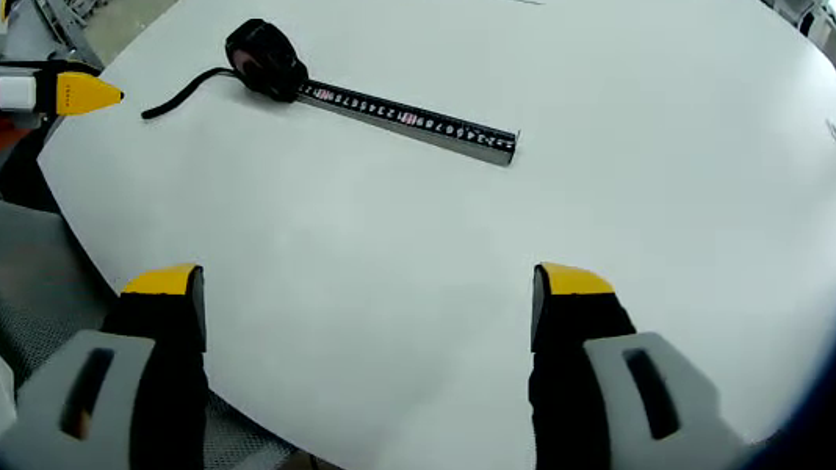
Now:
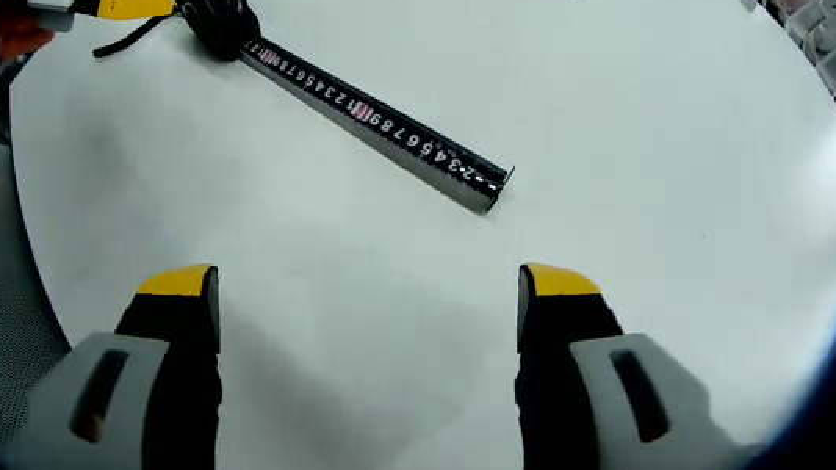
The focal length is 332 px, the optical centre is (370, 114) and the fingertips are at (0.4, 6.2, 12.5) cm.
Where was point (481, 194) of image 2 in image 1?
[504, 152]
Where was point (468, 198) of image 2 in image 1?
[493, 157]
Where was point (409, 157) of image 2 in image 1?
[448, 140]
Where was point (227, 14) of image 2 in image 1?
[285, 66]
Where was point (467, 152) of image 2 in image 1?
[487, 128]
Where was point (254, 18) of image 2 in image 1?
[302, 66]
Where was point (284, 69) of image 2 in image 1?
[339, 101]
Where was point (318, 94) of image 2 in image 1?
[373, 113]
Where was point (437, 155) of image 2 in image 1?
[468, 135]
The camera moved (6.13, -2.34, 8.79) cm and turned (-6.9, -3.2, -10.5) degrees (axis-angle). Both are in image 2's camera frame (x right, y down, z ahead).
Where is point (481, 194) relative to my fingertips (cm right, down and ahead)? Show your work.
Same point in image 1: (504, 152)
Lens distortion: small
With the camera's turn undone = (504, 152) rotated by (6.9, 3.2, 10.5) degrees = (519, 138)
Shift in y = 138 - 194 = -56 px
Pixels from centre = 138 - 114 = 24 px
Depth = (focal length × move down - pixels from centre × move ahead) / shift = (332 × (-2.34) - 24 × 8.79) / (-56) = (-776.88 - 210.96) / (-56) = -987.84 / (-56) = 17.6 cm
Right of the camera ≈ 6.3 cm
Down from the camera ≈ 4.5 cm
From the fingertips = (right, down, depth) - fingertips = (6.3, 4.5, 17.6) - (0.4, 6.2, 12.5) = (5.9, -1.7, 5.1) cm
Would the fingertips close on that exact spot? no
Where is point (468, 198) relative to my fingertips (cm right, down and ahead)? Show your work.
Same point in image 1: (493, 157)
Lens distortion: small
With the camera's turn undone = (493, 157) rotated by (6.9, 3.2, 10.5) degrees = (506, 141)
Shift in y = 141 - 198 = -57 px
Pixels from centre = 141 - 114 = 27 px
Depth = (focal length × move down - pixels from centre × move ahead) / shift = (332 × (-2.34) - 27 × 8.79) / (-57) = (-776.88 - 237.33) / (-57) = -1014.21 / (-57) = 17.8 cm
Right of the camera ≈ 5.5 cm
Down from the camera ≈ 4.7 cm
From the fingertips = (right, down, depth) - fingertips = (5.5, 4.7, 17.8) - (0.4, 6.2, 12.5) = (5.1, -1.5, 5.3) cm
Would the fingertips close on that exact spot? no
